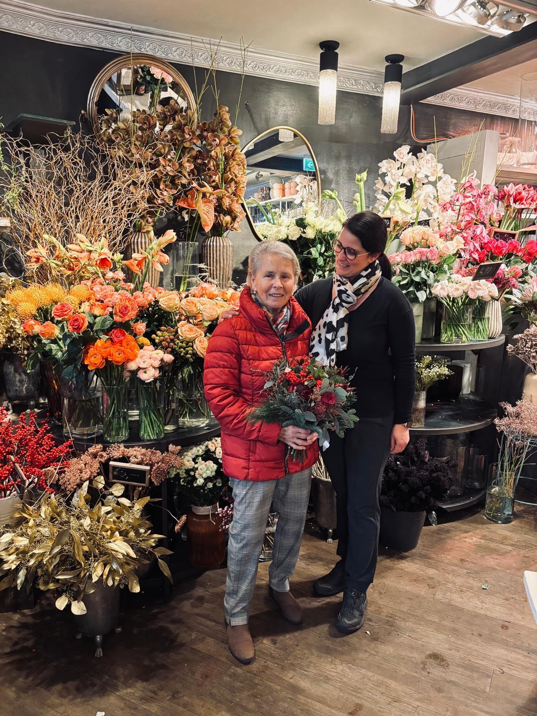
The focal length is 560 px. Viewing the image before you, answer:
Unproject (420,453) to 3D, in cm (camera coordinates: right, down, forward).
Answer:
(81, 51, 297)

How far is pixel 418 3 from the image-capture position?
98.2 inches

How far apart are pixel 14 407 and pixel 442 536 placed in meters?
2.36

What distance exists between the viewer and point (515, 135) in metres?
4.52

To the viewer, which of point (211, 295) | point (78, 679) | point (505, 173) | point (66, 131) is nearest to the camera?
point (78, 679)

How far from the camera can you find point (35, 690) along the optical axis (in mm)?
1902

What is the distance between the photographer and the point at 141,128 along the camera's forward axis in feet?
10.3

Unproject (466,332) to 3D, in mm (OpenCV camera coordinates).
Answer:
(1120, -143, 3150)

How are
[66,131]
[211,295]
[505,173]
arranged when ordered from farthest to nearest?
[505,173]
[66,131]
[211,295]

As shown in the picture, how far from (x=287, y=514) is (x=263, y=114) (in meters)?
2.85

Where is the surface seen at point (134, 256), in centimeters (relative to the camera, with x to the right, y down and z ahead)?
(-56, -43, 234)

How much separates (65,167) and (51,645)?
7.72 ft

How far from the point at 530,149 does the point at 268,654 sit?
3.21m

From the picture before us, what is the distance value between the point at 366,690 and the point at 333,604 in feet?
1.64

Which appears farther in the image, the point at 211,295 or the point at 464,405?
the point at 464,405

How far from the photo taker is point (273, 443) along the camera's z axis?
1.91 metres

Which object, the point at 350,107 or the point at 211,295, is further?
the point at 350,107

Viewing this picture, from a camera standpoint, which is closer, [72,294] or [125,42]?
[72,294]

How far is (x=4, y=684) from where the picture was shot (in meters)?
1.92

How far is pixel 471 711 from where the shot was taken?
187 cm

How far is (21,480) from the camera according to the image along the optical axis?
229cm

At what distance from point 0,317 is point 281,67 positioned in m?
2.60

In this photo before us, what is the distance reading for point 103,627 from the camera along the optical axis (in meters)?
2.09
